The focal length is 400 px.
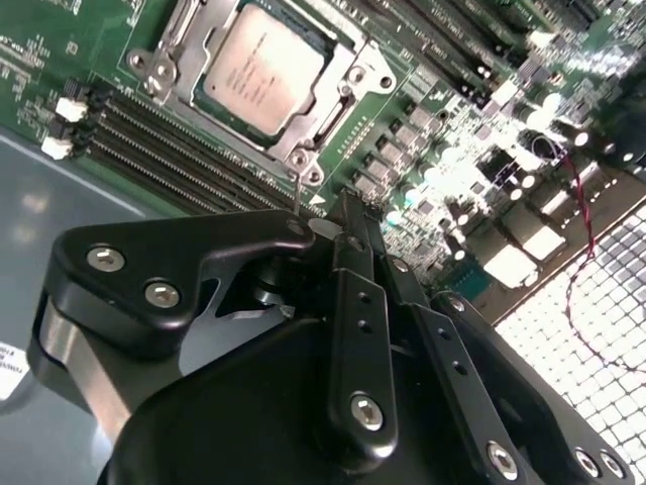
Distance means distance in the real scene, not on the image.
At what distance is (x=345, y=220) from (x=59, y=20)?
0.484ft

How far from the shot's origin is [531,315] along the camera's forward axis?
0.633ft

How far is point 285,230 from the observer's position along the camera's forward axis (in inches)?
4.33

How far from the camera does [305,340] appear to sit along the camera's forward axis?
0.082 m

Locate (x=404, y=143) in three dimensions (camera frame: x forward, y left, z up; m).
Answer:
(0.190, -0.039, 0.046)

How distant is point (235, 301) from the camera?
106 mm

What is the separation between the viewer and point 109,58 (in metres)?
0.172

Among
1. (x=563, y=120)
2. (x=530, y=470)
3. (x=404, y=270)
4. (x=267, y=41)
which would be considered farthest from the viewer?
(x=563, y=120)

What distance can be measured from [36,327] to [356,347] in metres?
0.062

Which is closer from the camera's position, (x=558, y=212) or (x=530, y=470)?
(x=530, y=470)

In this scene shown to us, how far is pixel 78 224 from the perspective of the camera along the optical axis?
17.3 centimetres

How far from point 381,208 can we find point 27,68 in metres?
0.176

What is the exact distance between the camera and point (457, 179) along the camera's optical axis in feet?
0.673

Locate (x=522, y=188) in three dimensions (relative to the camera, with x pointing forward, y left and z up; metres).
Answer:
(0.196, -0.099, 0.026)

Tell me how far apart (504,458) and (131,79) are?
0.635 feet

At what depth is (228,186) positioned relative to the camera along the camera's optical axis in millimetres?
202

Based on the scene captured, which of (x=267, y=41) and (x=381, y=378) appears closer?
(x=381, y=378)

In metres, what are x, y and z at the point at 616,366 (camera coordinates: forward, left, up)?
(0.151, -0.112, -0.048)

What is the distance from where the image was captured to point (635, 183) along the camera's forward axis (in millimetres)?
179

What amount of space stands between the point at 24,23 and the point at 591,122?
10.17 inches

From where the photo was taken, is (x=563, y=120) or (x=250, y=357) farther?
(x=563, y=120)

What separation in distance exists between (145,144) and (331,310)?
0.148 metres

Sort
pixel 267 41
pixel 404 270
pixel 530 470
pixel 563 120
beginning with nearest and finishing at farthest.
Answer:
pixel 530 470
pixel 404 270
pixel 267 41
pixel 563 120
